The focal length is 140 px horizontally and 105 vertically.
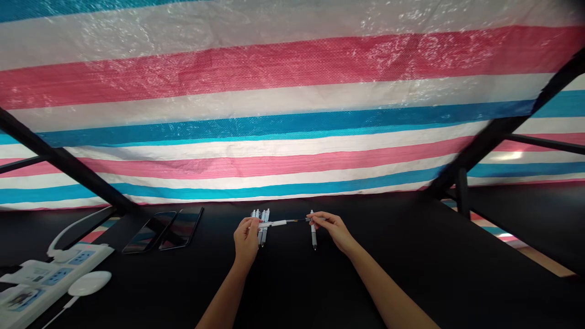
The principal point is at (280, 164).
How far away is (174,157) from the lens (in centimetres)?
37.9

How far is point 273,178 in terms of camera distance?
399 millimetres

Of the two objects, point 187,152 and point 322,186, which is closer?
point 187,152

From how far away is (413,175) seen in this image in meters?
0.477

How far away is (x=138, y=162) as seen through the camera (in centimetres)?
36.6

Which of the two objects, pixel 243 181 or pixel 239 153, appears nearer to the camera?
pixel 239 153

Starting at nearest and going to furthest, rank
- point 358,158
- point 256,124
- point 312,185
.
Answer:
point 256,124, point 358,158, point 312,185

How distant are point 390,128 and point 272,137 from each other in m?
0.261

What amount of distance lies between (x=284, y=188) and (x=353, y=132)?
0.273 meters

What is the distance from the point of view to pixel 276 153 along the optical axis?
13.86 inches

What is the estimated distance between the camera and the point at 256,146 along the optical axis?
0.343m

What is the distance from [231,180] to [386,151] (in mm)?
421

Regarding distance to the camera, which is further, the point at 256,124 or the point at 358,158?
the point at 358,158

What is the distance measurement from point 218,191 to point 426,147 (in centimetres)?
61.2

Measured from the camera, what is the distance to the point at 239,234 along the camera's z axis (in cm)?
31.9

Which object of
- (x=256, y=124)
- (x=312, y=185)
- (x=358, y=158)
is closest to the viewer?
(x=256, y=124)

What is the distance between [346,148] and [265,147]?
19.7cm

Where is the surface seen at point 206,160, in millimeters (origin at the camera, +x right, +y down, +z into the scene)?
(-192, -14, 374)

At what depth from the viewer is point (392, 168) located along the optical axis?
42.3 cm

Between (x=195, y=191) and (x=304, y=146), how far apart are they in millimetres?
386

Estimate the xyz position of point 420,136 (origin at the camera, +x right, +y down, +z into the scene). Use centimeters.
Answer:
(34.2, -9.4, 35.3)

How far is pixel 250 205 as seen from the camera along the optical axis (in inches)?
20.86

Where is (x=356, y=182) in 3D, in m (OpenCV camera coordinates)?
(0.236, 0.072, 0.450)
